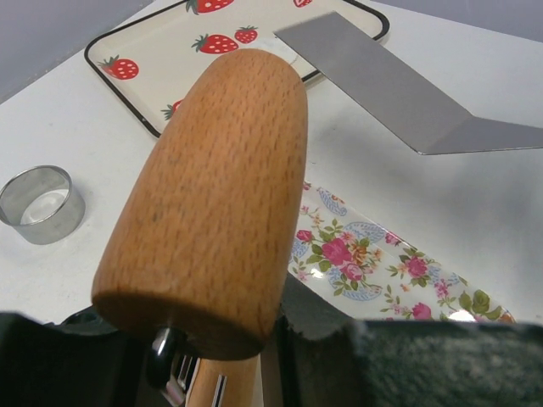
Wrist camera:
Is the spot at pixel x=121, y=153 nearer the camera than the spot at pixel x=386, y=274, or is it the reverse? The spot at pixel x=386, y=274.
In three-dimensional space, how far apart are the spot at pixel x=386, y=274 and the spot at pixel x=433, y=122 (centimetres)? 12.6 cm.
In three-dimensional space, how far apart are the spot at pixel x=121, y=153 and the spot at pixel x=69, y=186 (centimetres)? 8.1 cm.
